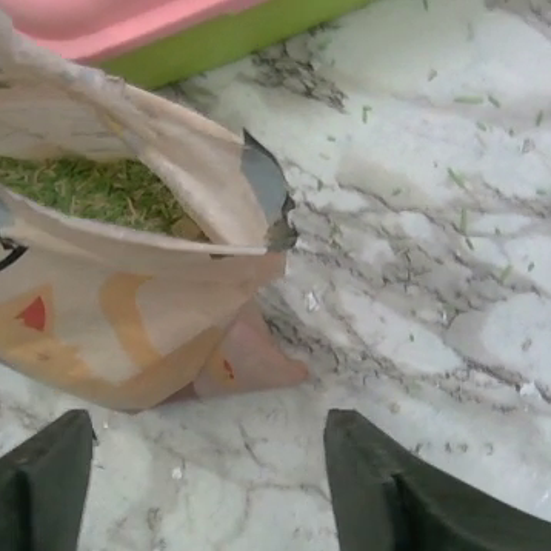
- To get the litter box at x=157, y=30 centred in the shot as soon as possible, should the camera turn right or left?
(A) left (B) right
- (A) left
- Assuming grippers parked at each side edge of the image and the closer one picks things up, will the left gripper pick up the litter box at x=157, y=30?
(A) yes (B) no
- (A) yes
